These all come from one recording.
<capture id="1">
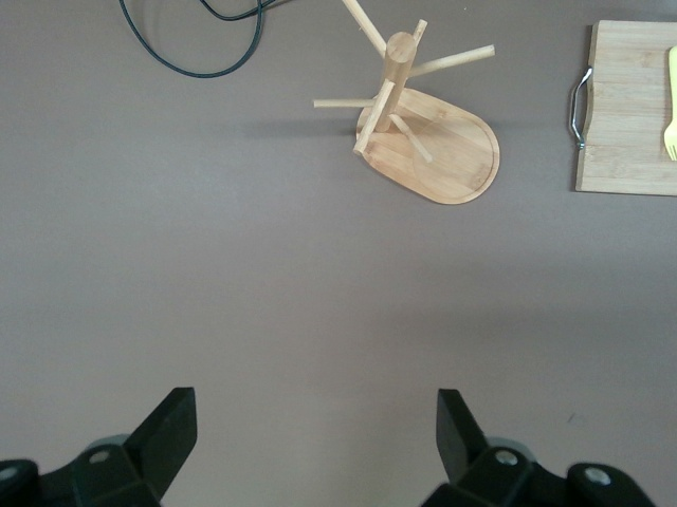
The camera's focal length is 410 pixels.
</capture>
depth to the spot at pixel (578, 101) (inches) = 23.6
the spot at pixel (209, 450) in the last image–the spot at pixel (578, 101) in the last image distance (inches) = 31.3
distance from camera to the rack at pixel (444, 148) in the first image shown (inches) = 23.9
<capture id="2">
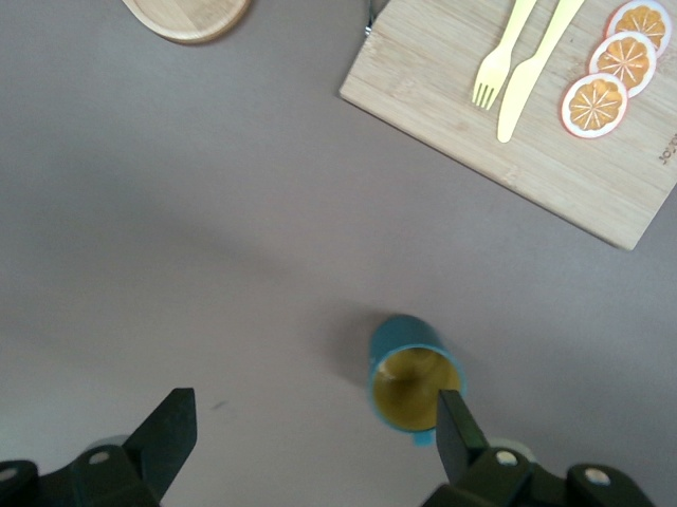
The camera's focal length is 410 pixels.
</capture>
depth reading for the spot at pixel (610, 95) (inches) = 14.9
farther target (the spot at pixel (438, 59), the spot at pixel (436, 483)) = spot at pixel (436, 483)
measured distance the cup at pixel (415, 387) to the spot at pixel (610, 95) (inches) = 13.3
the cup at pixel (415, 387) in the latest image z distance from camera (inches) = 16.7
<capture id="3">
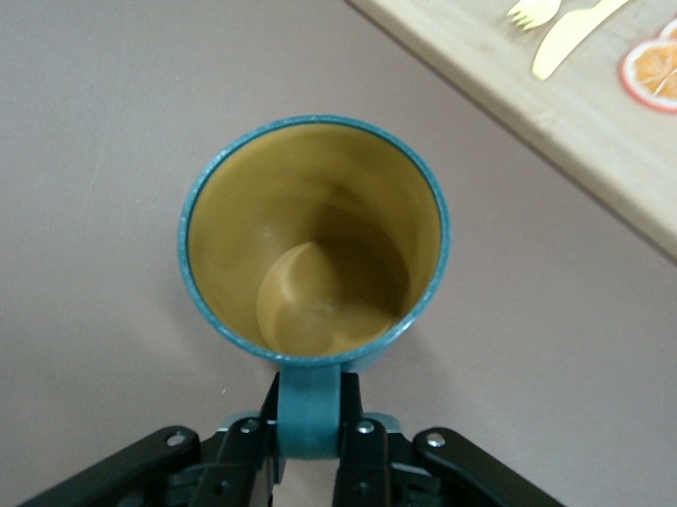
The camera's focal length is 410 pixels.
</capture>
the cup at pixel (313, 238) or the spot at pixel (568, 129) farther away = spot at pixel (568, 129)
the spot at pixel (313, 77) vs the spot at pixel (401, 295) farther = spot at pixel (313, 77)
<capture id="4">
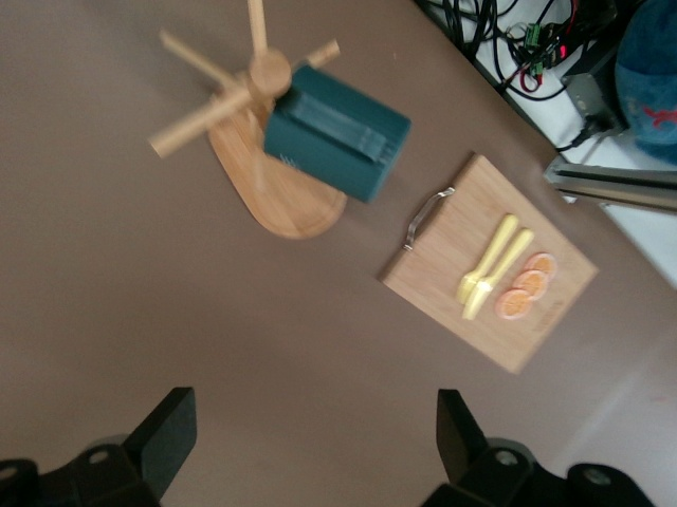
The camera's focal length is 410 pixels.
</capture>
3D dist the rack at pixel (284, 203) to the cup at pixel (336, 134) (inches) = 10.4
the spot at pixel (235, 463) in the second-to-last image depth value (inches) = 3.8
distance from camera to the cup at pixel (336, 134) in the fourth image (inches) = 11.6
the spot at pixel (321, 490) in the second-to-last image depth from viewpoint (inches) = 7.5
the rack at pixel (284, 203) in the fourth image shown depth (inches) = 21.5
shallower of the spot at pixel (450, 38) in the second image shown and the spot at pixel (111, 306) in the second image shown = spot at pixel (450, 38) in the second image shown
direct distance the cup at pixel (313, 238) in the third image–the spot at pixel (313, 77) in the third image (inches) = 6.0
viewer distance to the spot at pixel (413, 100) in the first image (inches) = 23.6
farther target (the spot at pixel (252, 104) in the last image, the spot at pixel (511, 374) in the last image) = spot at pixel (511, 374) in the last image
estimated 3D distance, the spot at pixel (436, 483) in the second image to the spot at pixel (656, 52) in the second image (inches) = 19.2
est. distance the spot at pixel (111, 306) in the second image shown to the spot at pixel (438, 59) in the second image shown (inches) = 16.9
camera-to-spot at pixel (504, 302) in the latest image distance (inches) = 26.7
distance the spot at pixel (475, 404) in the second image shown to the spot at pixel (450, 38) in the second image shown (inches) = 14.7
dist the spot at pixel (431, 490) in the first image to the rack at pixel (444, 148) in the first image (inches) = 21.7
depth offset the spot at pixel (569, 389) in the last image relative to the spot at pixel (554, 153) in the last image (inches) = 6.3
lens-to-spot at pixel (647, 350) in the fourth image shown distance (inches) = 33.0
